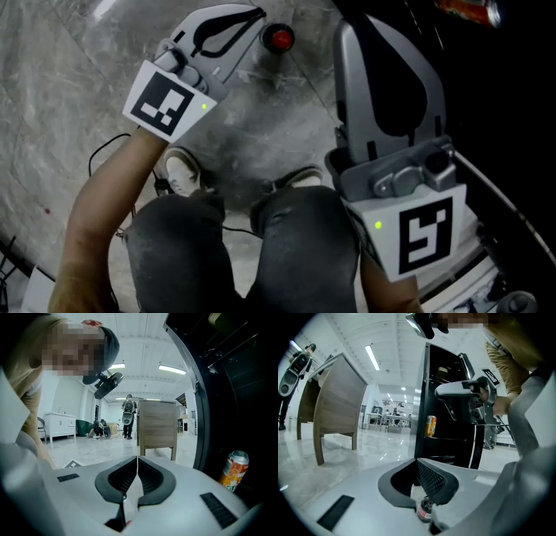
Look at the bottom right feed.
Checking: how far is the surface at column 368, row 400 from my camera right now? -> ~114 in
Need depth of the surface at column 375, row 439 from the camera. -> ~44 in
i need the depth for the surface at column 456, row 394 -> ~5 in
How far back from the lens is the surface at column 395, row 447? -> ~34 in
